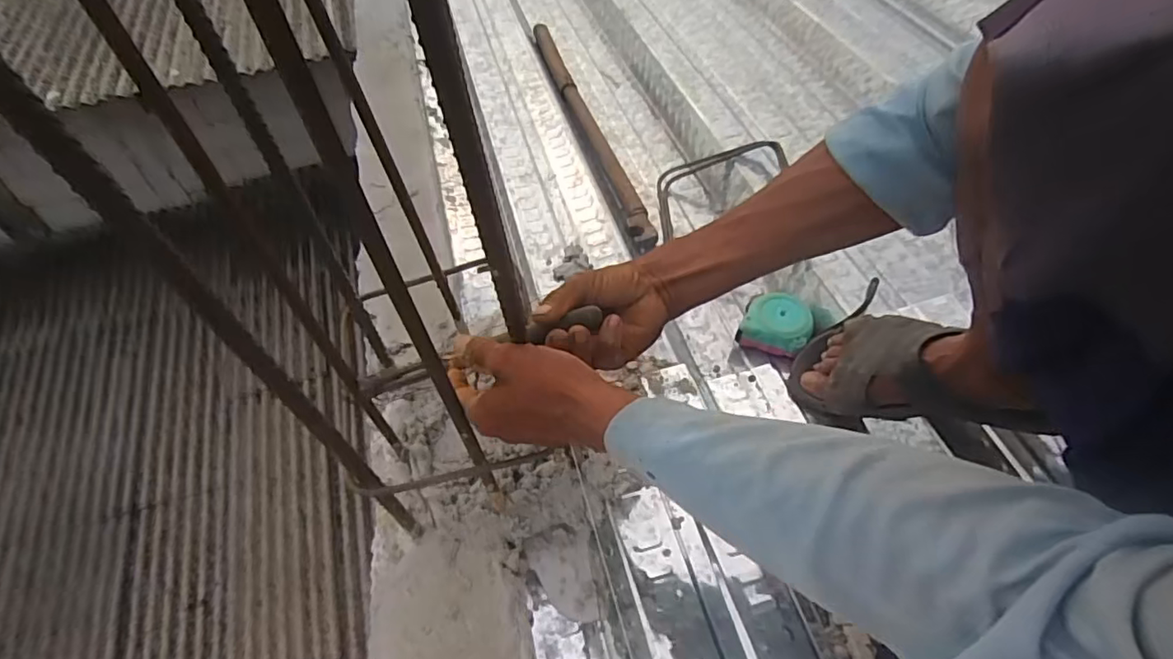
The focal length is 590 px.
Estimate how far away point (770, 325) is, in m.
0.689
